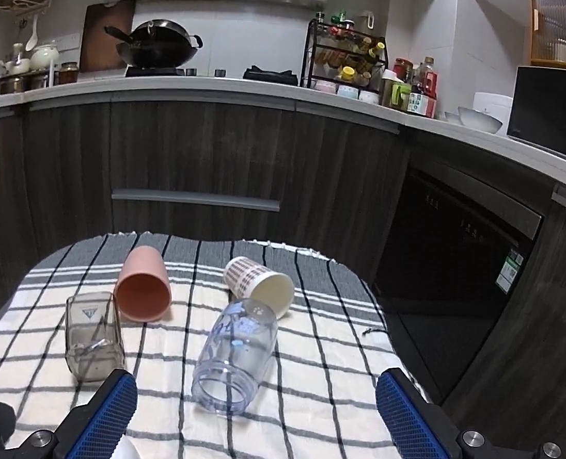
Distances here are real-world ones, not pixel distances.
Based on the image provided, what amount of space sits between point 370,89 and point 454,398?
119.0cm

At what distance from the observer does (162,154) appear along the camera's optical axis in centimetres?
97.5

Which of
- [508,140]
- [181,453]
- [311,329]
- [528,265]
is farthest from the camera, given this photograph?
[508,140]

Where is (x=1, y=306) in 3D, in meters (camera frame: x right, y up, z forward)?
(-1.003, -0.225, 0.779)

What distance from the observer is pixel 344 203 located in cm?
110.1

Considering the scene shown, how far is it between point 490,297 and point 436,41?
3.589 feet

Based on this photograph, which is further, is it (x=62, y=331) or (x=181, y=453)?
(x=62, y=331)

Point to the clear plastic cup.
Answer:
(235, 359)

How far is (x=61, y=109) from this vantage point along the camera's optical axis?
0.85 meters

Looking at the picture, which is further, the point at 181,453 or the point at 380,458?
the point at 380,458

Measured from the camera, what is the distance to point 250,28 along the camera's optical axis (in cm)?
132.5

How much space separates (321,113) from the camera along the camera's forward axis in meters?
0.97

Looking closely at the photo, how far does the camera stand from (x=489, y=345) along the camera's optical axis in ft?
1.79

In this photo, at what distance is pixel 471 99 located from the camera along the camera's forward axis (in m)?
1.02

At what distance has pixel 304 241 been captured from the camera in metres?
1.14

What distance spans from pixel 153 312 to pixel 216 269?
15.7 cm

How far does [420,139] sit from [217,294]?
0.83 m

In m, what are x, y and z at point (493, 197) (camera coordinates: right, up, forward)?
(0.471, 0.092, 0.601)
